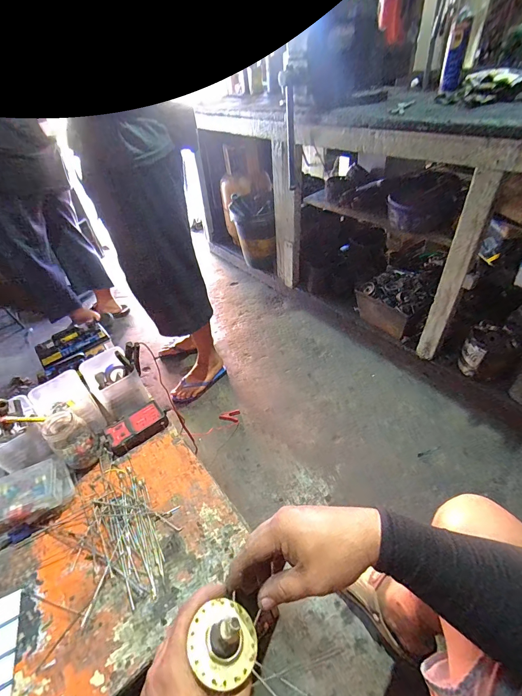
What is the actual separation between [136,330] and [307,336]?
87.5 centimetres

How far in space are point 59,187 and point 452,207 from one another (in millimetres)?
1586

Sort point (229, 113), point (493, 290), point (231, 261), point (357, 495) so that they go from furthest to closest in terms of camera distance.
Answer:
point (231, 261)
point (229, 113)
point (493, 290)
point (357, 495)

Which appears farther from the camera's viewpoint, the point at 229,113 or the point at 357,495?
the point at 229,113

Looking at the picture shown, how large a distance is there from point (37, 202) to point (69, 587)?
1.330 meters

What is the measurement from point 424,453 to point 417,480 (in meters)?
0.109

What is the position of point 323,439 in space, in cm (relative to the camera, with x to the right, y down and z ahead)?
(21.3, 31.3, 110.4)

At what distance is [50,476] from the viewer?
0.530 m

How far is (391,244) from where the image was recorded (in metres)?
1.793

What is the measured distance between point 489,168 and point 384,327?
2.136ft

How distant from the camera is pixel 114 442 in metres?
0.582

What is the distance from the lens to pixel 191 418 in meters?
1.213

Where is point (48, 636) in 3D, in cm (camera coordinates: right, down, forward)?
(-26.9, 36.6, 41.4)

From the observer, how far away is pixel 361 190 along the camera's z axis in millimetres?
1349

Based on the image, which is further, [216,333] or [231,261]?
[231,261]

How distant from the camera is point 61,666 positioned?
1.284ft

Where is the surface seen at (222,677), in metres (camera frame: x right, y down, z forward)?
(-0.032, 0.280, 0.276)

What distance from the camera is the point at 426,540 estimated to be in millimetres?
311

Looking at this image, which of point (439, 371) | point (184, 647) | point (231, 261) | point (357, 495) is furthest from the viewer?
point (231, 261)

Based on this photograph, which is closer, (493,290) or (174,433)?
(174,433)

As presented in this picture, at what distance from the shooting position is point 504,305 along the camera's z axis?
41.35 inches

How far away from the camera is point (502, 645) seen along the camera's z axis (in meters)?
0.289
